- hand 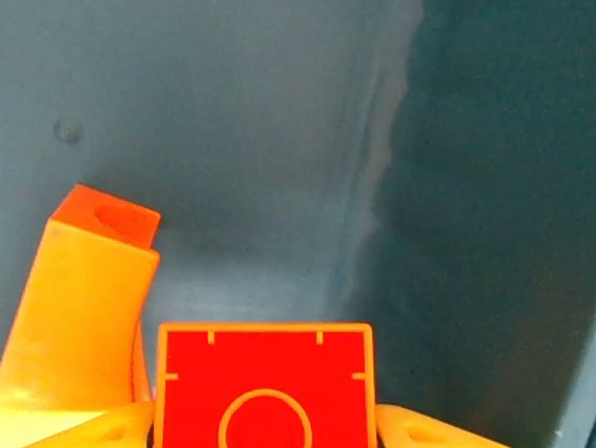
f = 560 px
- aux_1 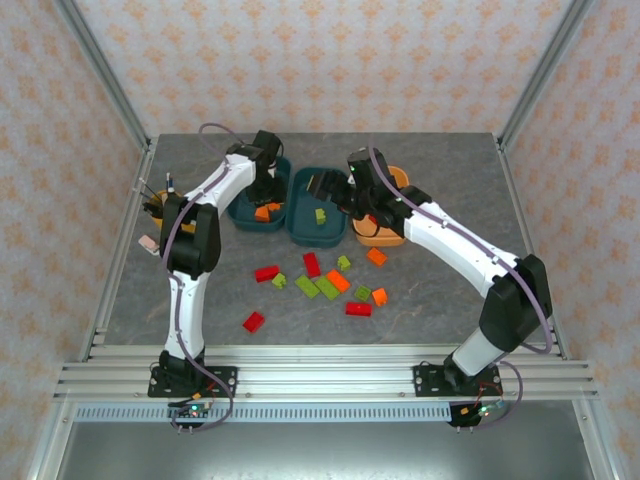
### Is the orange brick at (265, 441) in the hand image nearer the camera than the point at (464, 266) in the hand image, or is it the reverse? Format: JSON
{"answer": "orange brick at (265, 441) in the hand image"}

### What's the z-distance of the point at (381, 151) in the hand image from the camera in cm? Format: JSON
{"answer_cm": 13}

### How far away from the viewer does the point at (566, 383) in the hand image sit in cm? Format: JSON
{"answer_cm": 8}

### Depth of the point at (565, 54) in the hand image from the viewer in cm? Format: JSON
{"answer_cm": 9}

